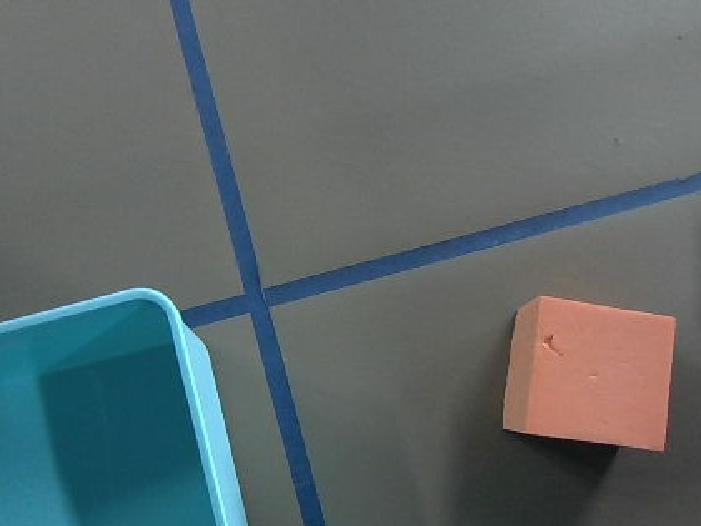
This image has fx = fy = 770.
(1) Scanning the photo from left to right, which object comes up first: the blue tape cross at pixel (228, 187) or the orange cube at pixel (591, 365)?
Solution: The blue tape cross
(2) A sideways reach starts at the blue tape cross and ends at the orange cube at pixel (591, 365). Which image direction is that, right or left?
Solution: Right
